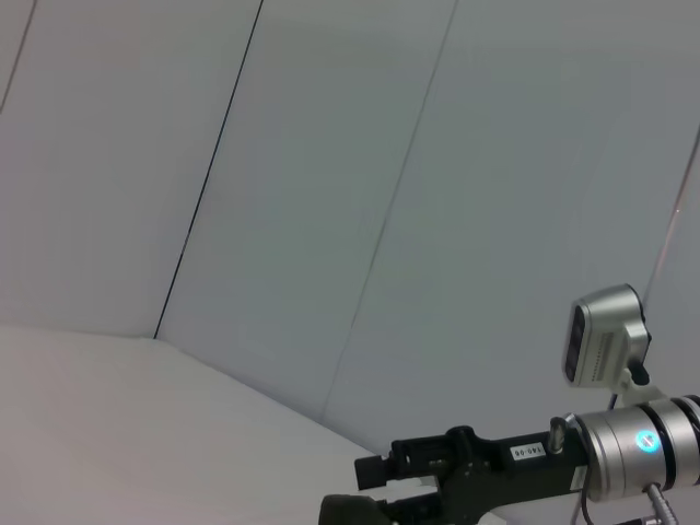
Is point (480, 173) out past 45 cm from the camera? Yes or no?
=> Yes.
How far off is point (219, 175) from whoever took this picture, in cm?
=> ~120.4 cm.
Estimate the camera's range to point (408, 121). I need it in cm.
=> ~101.4 cm.
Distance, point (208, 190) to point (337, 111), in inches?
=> ~11.4 in.
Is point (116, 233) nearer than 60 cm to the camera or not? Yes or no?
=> No.
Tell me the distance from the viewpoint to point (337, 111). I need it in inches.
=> ~42.9 in.
